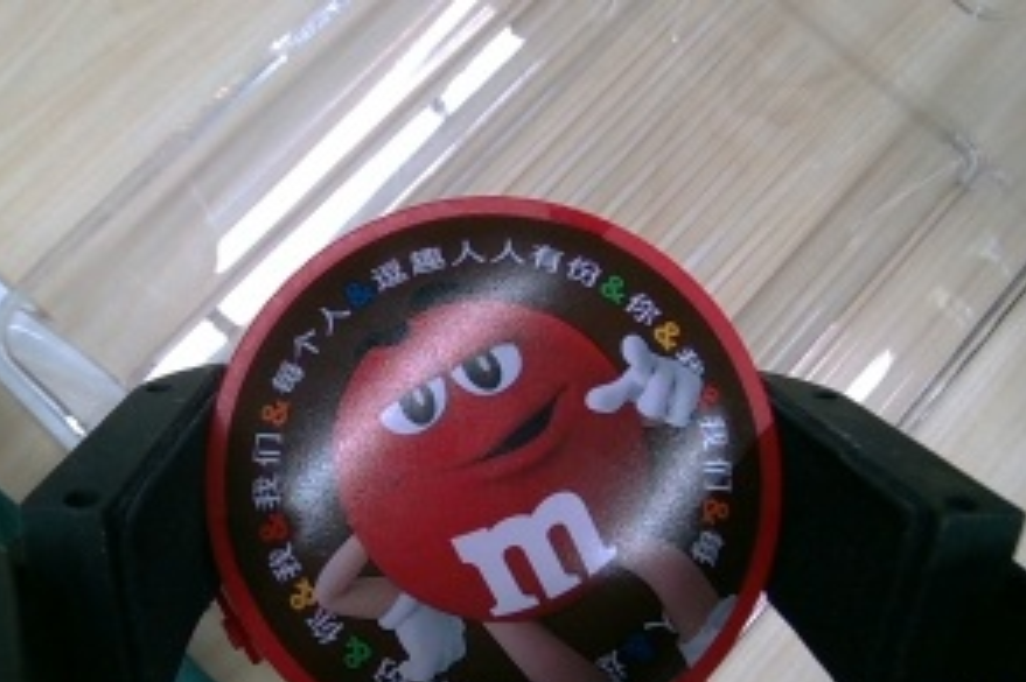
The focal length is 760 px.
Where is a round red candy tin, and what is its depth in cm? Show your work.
Position in the image: (495, 466)
Edge pixels: (208, 484), (779, 484)
Size in pixels = 779 - 208 = 571 px
Actual size: about 6.1 cm
Depth = focal length * actual size / size in pixels = 760 * 6.1 / 571 = 8.1 cm
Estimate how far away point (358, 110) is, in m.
0.251
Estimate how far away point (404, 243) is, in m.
0.083
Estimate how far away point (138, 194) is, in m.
0.244
